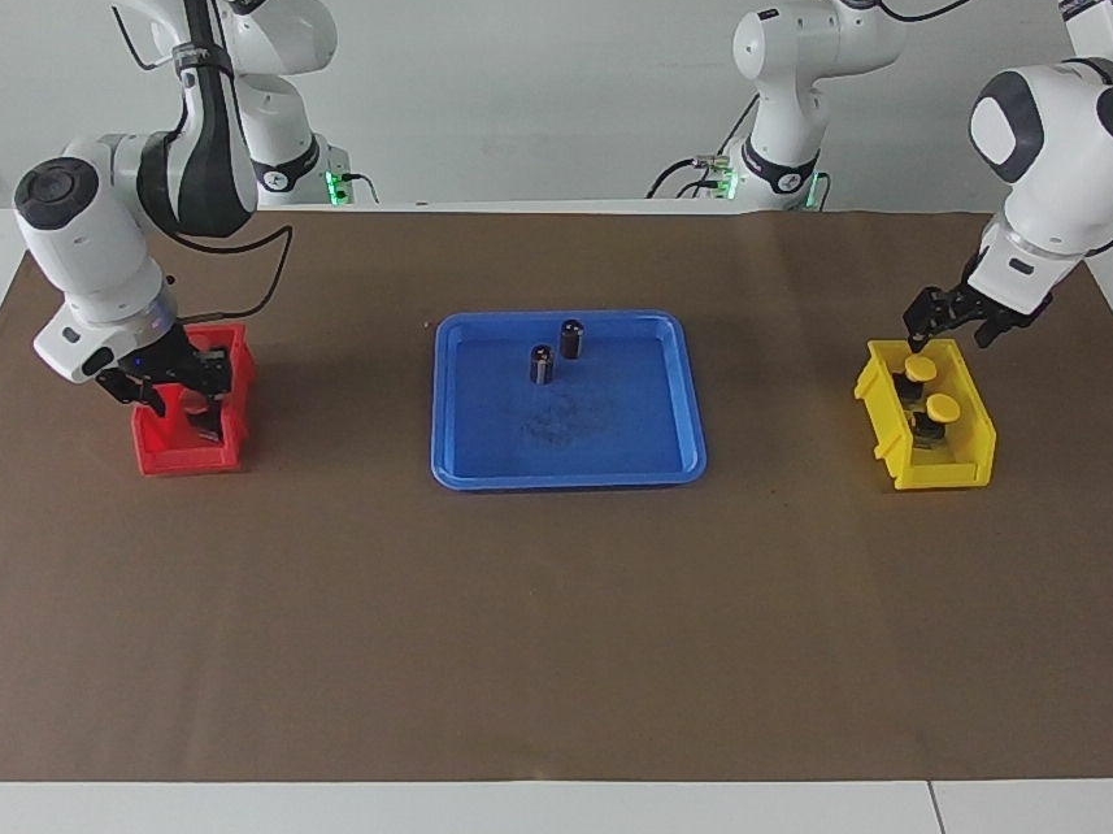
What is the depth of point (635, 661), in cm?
85.3
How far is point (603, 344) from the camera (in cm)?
109.8
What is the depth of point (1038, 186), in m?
0.728
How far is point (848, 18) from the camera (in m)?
1.105
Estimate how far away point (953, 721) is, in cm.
82.1
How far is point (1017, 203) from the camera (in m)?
0.761
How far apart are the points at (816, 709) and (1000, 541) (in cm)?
32.1
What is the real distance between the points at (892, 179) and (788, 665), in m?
1.583
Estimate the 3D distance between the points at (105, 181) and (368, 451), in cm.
44.0
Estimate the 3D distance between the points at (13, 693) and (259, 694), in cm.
25.2
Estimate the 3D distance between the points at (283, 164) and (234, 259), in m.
0.188
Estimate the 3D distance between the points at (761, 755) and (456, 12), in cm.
144.5
